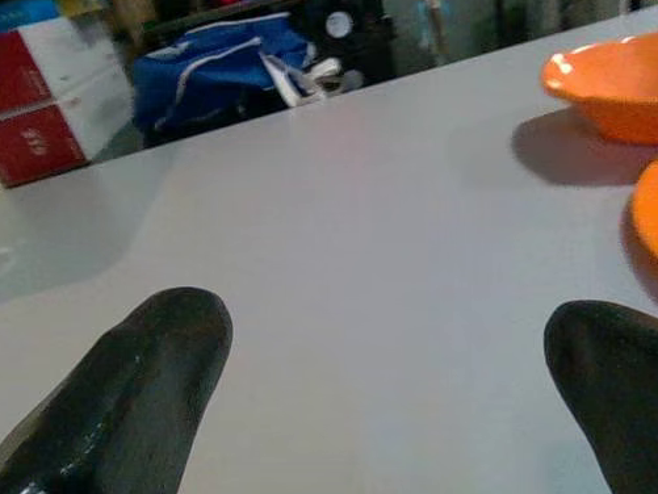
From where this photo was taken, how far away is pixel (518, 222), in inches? Approximately 14.4 in.
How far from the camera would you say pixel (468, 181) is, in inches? Its depth is about 17.3 in.
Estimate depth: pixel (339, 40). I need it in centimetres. The camera is 103.5 cm from pixel (339, 40).
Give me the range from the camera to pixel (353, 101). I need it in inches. It's roughly 29.8 in from the lens.
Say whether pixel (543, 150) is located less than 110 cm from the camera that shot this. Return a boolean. true
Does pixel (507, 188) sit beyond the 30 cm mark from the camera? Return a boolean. true
